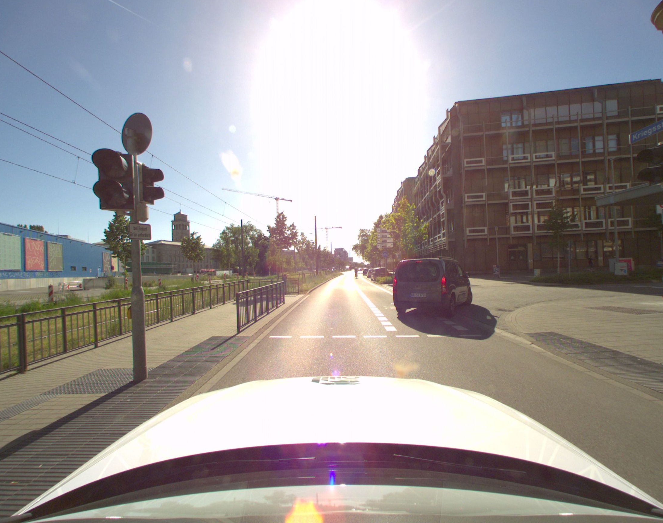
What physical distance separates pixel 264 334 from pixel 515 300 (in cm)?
1042

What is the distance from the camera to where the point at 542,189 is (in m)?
40.2

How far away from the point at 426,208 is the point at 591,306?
38.9 meters

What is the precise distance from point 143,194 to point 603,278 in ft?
84.8

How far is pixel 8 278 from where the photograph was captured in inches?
1412

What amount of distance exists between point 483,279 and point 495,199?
1382cm

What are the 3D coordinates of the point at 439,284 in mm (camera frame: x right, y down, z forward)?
(3085, 671, 8393)

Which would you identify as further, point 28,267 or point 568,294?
point 28,267

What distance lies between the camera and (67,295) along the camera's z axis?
1593 cm

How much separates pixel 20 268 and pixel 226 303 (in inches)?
1706

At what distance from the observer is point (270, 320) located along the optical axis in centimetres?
850

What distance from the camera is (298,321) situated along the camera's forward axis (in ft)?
27.2

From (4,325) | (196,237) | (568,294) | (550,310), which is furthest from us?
(196,237)

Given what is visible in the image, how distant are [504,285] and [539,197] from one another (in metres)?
20.5

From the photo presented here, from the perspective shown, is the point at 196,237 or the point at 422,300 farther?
the point at 196,237

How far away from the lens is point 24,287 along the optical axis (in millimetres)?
38692

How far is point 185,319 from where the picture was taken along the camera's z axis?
29.4 ft

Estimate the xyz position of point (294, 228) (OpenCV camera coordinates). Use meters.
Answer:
(-2.63, -2.31, 20.59)

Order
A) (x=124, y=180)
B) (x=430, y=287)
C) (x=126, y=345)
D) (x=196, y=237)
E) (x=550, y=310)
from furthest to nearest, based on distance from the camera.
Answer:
(x=196, y=237) → (x=550, y=310) → (x=430, y=287) → (x=126, y=345) → (x=124, y=180)

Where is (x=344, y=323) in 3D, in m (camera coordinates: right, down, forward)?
(0.35, 1.66, 7.90)

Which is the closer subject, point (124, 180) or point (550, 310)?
point (124, 180)

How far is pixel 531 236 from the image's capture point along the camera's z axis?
34415 mm

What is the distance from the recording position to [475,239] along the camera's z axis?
3527 centimetres
